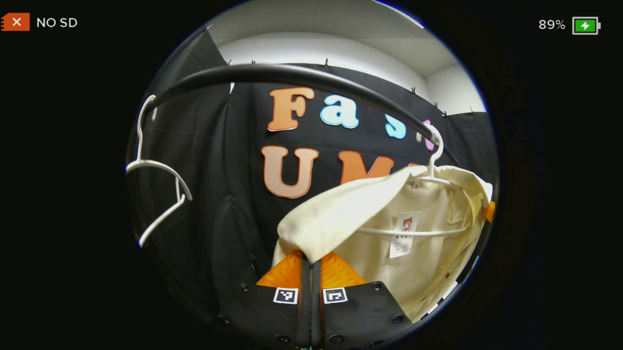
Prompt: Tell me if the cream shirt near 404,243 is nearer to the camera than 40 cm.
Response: yes

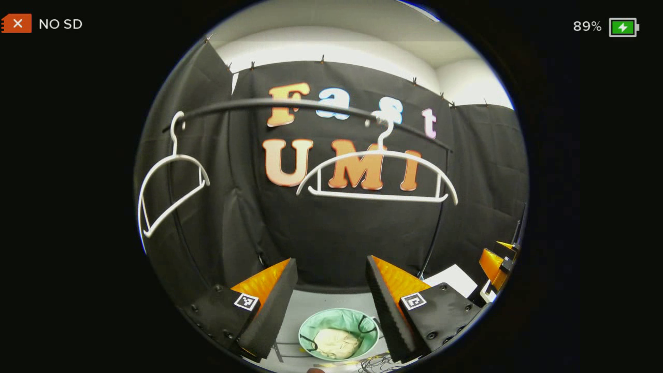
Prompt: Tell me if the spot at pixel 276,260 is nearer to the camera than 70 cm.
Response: no

